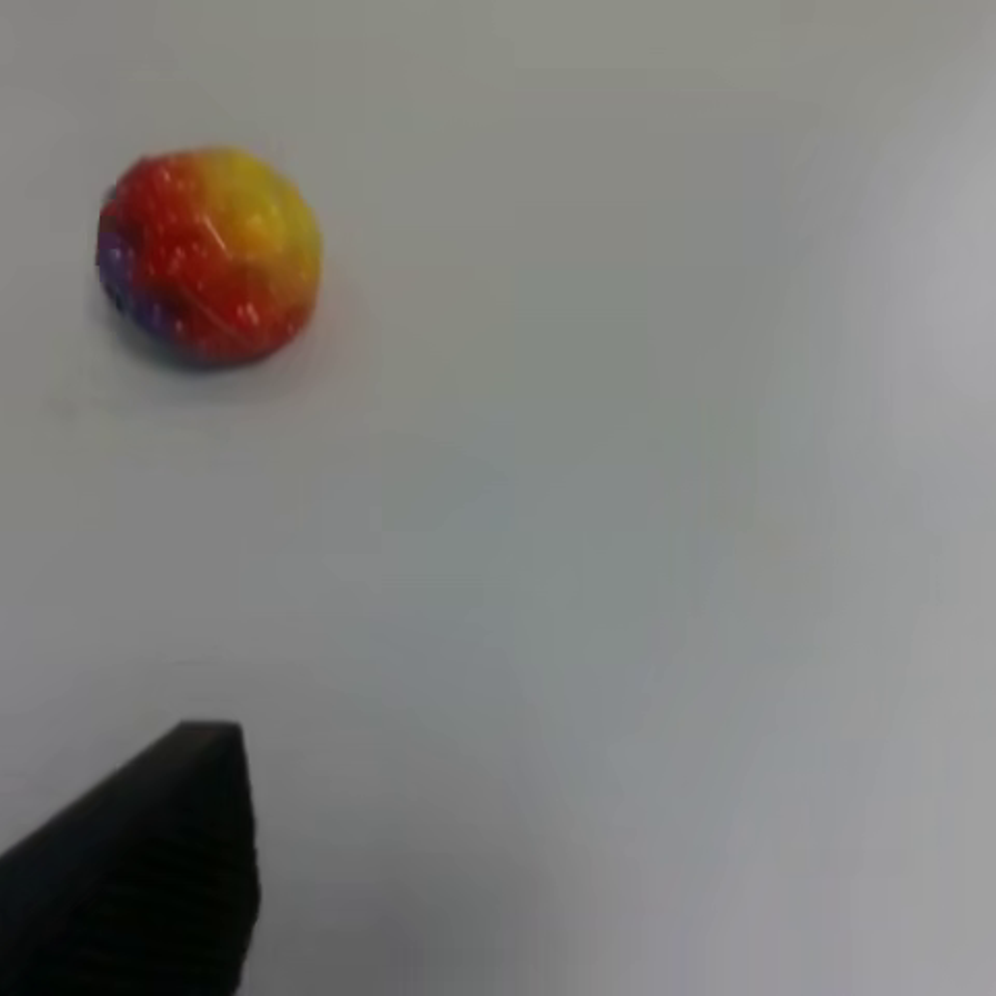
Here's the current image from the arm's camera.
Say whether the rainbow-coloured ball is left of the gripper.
Yes.
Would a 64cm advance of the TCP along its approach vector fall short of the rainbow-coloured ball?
No.
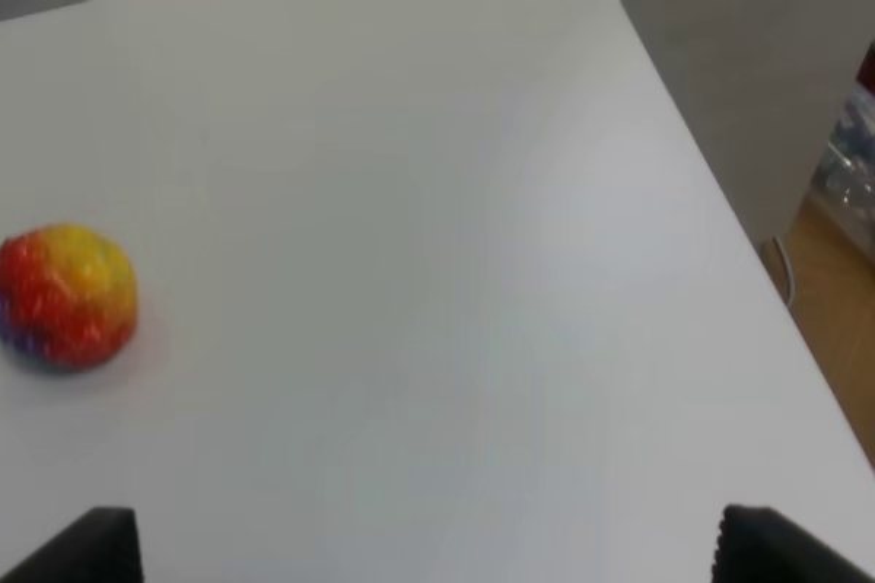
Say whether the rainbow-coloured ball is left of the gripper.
Yes.
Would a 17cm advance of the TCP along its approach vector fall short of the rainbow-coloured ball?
Yes.
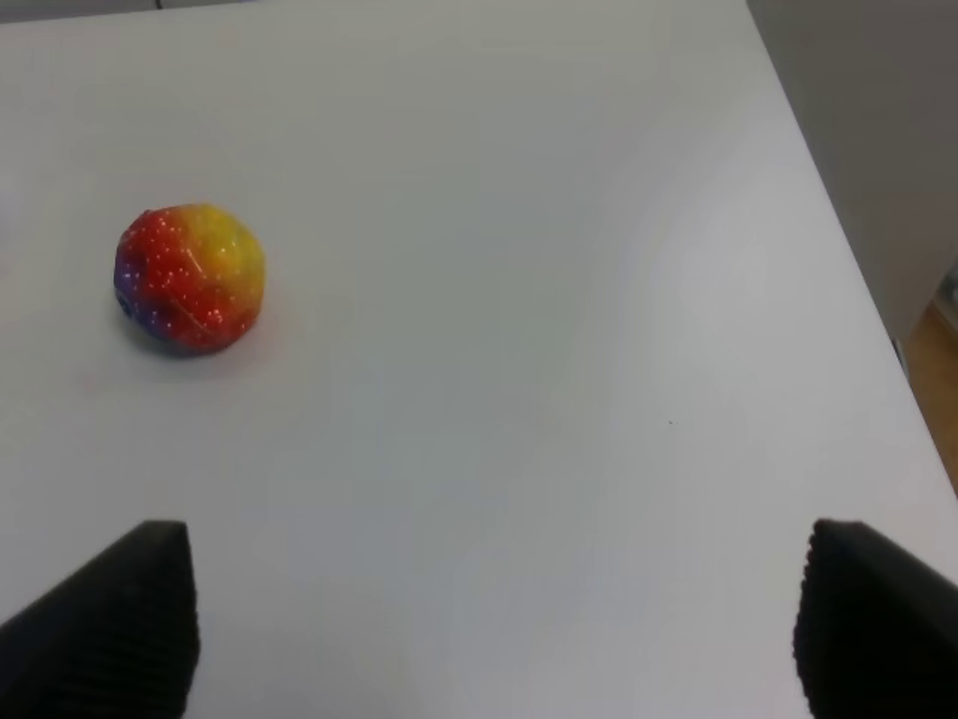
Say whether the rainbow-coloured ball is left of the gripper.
Yes.
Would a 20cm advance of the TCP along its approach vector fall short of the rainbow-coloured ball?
Yes.
